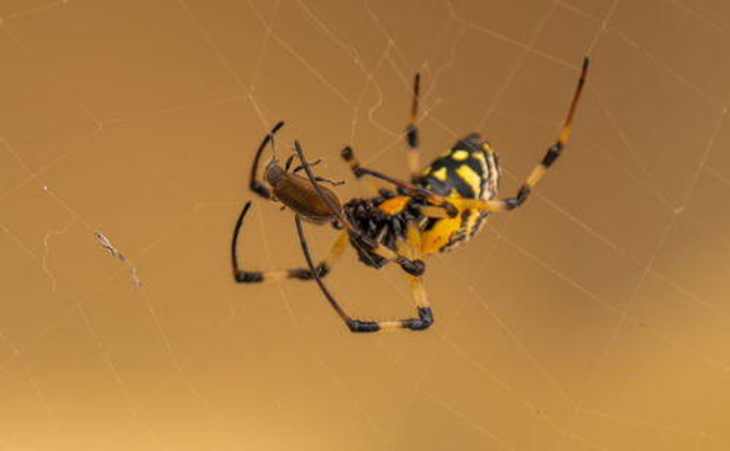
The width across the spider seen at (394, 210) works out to three centimetres.
